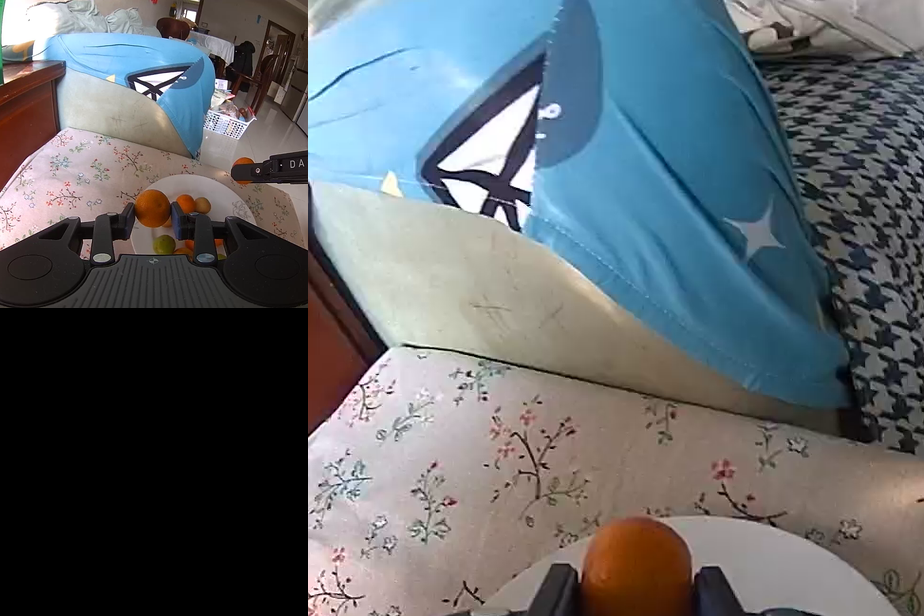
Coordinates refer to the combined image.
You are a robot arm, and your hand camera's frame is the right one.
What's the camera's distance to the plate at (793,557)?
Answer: About 24.6 cm.
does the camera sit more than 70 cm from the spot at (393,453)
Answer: No.
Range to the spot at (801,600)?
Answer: About 23.4 cm.
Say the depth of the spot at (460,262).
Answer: About 37.4 cm.
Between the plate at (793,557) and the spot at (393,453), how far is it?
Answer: About 25.7 cm.
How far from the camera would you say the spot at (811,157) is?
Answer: About 40.3 cm.
